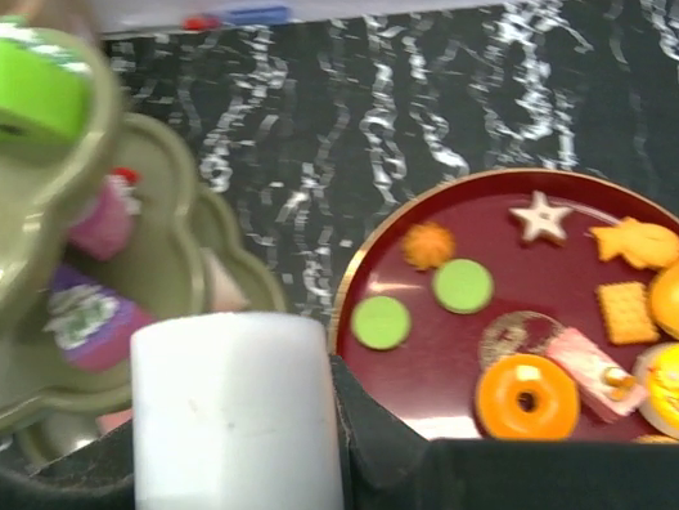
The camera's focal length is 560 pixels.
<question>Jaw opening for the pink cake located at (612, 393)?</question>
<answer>0.03 m</answer>
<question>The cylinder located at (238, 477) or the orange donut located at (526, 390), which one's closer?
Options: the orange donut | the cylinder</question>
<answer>the cylinder</answer>
